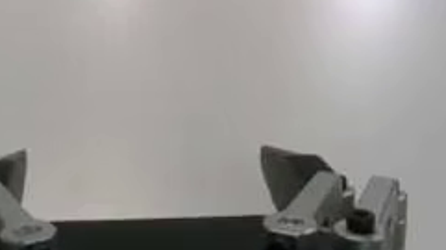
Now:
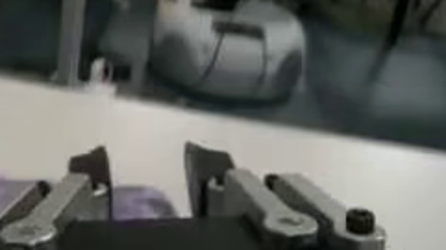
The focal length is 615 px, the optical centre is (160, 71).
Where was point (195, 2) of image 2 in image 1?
out of view
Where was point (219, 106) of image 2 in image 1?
hidden
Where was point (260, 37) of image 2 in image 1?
out of view
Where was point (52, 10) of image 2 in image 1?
out of view
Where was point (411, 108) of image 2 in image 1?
out of view
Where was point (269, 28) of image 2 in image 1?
out of view
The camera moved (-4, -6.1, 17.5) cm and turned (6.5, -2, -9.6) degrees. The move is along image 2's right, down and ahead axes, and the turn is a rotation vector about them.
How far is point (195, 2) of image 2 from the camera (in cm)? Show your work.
Same point in image 1: out of view, so can't triangulate
Estimated depth: about 232.2 cm
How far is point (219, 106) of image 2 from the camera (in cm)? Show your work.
Same point in image 1: hidden, so can't triangulate
Estimated depth: about 212.5 cm
